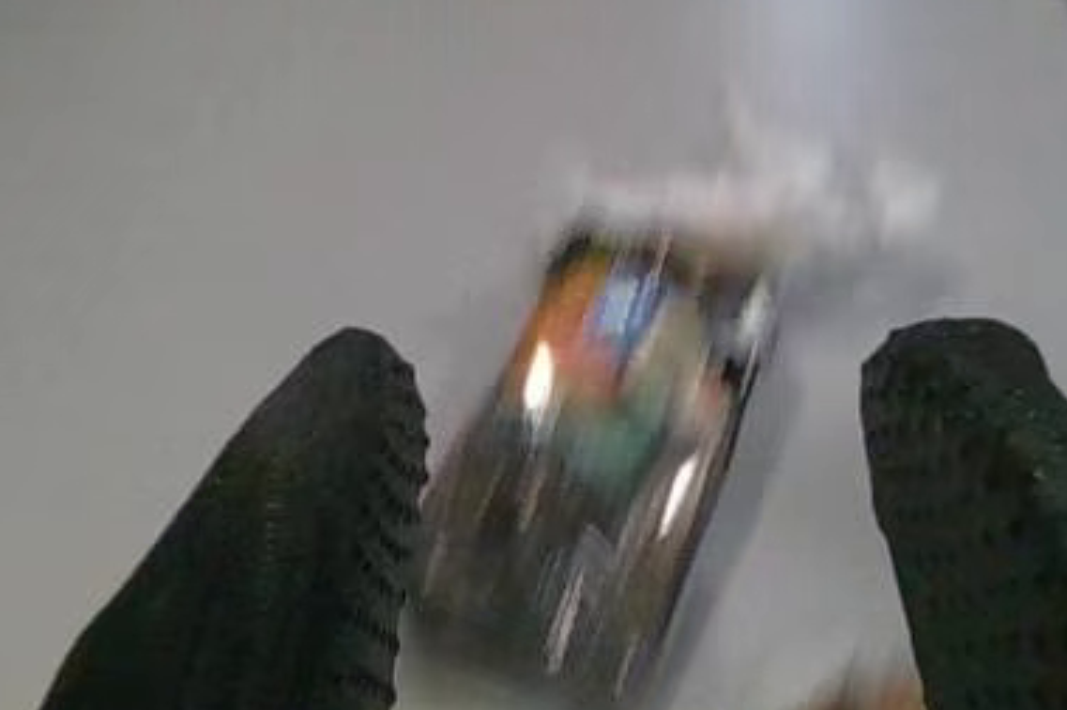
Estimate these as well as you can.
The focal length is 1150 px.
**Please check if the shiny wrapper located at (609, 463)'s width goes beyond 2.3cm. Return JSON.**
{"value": true}

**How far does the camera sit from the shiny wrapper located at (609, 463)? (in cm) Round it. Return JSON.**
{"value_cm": 23}

